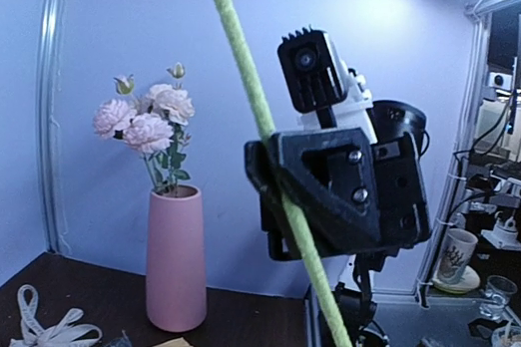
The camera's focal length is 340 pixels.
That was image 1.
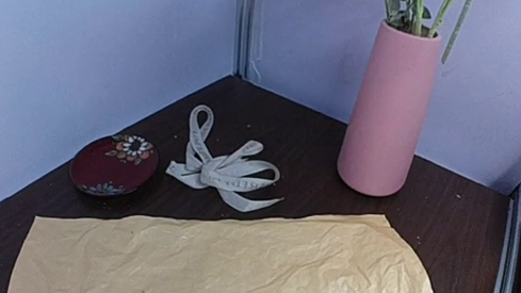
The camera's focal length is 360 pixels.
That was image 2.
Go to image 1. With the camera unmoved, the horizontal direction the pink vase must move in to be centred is right.
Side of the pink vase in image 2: right.
